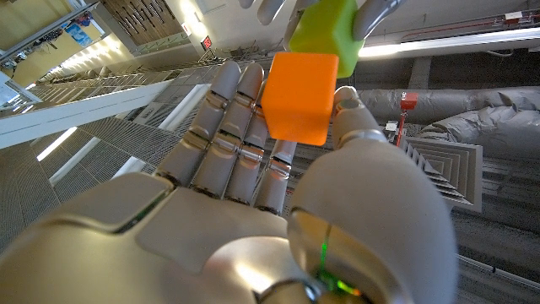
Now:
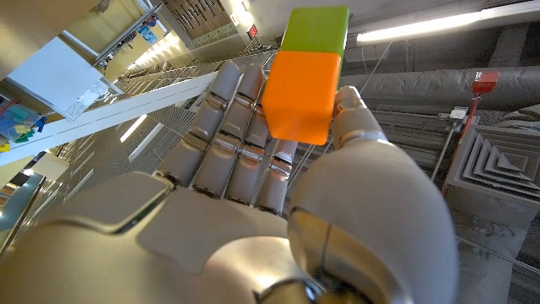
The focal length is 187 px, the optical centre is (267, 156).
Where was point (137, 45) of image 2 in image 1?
[63, 45]
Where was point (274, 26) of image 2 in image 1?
[229, 40]
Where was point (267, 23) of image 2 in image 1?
[222, 36]
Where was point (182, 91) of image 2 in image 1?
[125, 101]
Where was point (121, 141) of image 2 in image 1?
[39, 160]
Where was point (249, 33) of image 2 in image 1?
[203, 44]
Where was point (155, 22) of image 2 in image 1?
[89, 21]
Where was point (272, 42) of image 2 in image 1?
[227, 55]
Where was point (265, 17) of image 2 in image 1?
[219, 30]
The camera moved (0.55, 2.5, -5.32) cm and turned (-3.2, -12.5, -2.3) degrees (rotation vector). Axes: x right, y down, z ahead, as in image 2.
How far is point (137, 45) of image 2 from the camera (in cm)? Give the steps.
Same point in image 1: (63, 45)
Lens distortion: small, but non-square pixels can throw off triangulation
Estimated depth ~ 418.0 cm
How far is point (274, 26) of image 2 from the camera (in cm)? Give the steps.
Same point in image 1: (229, 40)
Lens distortion: small, but non-square pixels can throw off triangulation
Estimated depth ~ 477.4 cm
